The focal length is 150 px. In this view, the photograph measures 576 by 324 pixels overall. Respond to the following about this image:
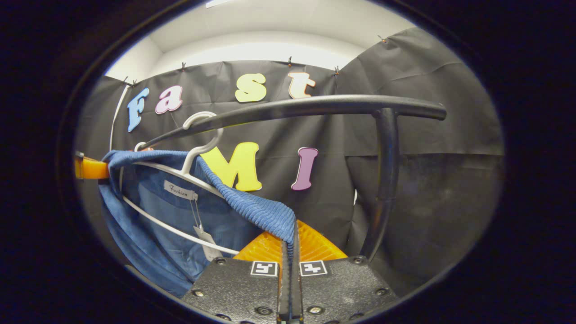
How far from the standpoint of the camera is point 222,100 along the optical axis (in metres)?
0.70

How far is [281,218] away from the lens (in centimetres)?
12.6

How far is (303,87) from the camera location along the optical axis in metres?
0.81

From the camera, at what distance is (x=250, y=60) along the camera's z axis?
737 millimetres

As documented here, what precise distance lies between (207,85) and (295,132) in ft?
2.22

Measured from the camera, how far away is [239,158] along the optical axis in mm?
746

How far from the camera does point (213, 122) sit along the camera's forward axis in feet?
0.47

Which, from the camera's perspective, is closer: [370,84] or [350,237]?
[370,84]

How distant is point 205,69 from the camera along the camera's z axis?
23.85 inches

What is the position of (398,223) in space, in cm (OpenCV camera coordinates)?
(51.4, 30.9, 47.7)

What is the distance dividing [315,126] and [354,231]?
0.81 m

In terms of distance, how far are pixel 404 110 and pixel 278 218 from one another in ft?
0.53

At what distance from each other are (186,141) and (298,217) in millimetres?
834

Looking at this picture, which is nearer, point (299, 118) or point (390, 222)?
point (390, 222)

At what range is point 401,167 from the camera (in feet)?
1.58

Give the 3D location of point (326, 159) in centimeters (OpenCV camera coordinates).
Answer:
(23.0, -4.2, 85.1)

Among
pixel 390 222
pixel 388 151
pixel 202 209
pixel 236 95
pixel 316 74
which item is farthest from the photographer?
pixel 316 74

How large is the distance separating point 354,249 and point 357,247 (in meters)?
0.04

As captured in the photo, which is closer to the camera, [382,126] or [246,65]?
[382,126]

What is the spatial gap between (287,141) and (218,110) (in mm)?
463

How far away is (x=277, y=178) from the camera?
79.5 cm

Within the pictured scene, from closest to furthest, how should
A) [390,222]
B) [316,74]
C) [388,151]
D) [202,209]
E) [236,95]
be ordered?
[388,151]
[202,209]
[390,222]
[236,95]
[316,74]

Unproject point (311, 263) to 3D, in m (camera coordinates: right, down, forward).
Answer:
(0.012, 0.063, 0.062)
